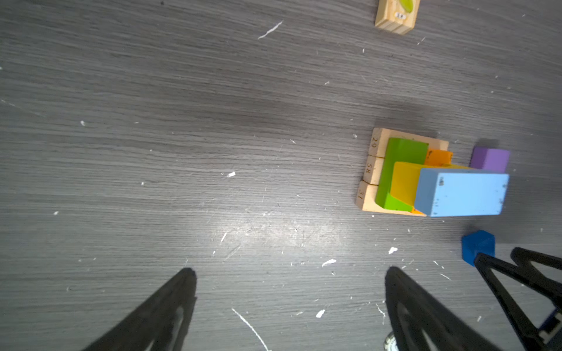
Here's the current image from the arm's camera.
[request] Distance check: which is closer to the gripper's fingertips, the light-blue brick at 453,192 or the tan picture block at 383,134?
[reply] The light-blue brick
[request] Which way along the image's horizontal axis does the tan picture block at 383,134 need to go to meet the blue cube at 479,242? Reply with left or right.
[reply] Right
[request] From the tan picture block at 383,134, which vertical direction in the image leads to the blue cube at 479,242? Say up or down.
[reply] Down
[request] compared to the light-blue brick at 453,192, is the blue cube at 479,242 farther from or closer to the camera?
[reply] Farther
